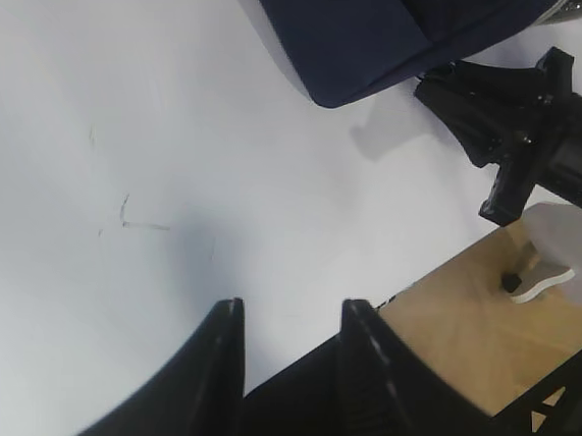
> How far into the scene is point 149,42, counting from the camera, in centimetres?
33.6 cm or so.
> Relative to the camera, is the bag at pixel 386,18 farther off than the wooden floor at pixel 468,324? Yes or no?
No
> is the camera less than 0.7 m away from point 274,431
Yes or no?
Yes
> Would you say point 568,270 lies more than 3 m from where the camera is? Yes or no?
No
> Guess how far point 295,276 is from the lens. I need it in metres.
Roughly 0.383 m.
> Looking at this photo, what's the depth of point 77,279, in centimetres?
I'd estimate 32.6 cm.
